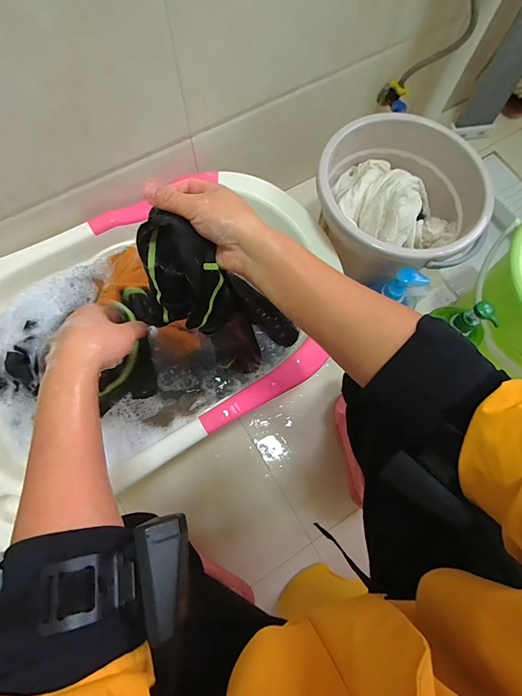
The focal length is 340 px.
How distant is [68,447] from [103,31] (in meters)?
0.509

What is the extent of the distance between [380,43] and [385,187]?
29.8cm

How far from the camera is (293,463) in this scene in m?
0.754

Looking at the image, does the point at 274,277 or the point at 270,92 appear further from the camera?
the point at 270,92

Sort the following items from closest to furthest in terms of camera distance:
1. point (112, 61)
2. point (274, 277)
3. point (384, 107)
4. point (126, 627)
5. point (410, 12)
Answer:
1. point (126, 627)
2. point (274, 277)
3. point (112, 61)
4. point (410, 12)
5. point (384, 107)

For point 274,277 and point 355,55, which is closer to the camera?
point 274,277

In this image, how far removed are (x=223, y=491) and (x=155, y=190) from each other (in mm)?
644

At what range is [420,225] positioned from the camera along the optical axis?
65.1 cm

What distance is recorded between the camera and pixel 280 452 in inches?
29.90

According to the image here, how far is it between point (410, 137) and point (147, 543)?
0.788 meters

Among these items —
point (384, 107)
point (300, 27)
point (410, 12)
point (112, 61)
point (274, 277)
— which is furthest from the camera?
point (384, 107)

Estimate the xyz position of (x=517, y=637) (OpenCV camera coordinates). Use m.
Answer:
(0.128, 0.145, 0.171)

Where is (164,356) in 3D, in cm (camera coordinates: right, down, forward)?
(-18.2, 1.6, 64.4)

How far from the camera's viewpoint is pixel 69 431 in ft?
0.829

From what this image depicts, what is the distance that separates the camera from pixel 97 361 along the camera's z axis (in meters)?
0.285

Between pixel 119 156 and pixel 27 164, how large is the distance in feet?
0.457

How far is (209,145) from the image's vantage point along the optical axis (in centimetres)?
67.3

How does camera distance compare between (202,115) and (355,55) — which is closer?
(202,115)

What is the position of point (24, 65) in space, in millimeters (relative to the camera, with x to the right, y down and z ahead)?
(-288, -345, 418)

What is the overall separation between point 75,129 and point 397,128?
574 millimetres

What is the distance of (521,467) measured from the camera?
203mm

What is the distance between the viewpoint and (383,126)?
67.5 cm

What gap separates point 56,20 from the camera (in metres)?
0.401
